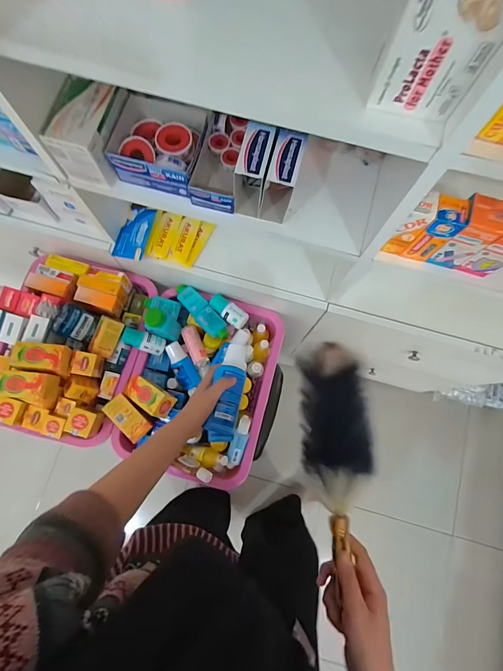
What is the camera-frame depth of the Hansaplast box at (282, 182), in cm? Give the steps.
Edge pixels: (293, 131), (270, 221)
Real span parallel to the image plane ≈ 13.5 cm
Apparent span = √((293 - 270)² + (221 - 131)²) = 93 px
Focal length ≈ 340 px
Depth = focal length · real span / apparent span = 340 · 13.5 / 93 = 49.4 cm
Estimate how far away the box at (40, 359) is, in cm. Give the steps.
Edge pixels: (11, 351), (70, 362)
Real span parallel to the image plane ≈ 12.1 cm
Apparent span = √((70 - 11)² + (362 - 351)²) = 60 px
Depth = focal length · real span / apparent span = 340 · 12.1 / 60 = 68.6 cm
